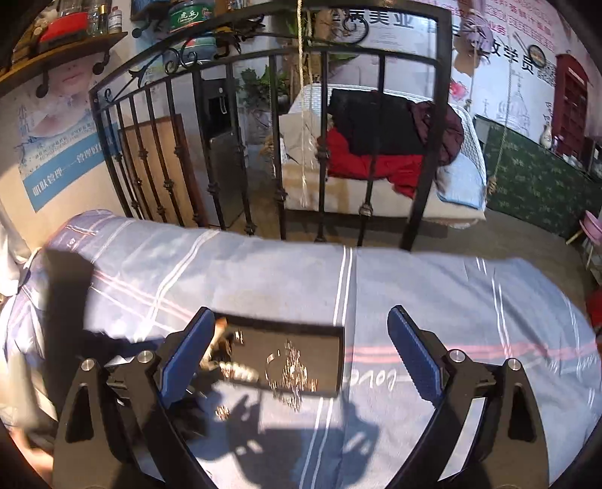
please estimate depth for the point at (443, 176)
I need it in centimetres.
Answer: Estimated at 94.7cm.
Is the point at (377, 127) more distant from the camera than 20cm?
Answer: yes
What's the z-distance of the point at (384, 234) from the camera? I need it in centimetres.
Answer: About 122.8cm.
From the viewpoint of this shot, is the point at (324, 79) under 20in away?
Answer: yes
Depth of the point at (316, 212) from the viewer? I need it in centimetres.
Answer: The camera is 129.8cm from the point at (316, 212).
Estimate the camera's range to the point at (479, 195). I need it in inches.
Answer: Roughly 32.9in.
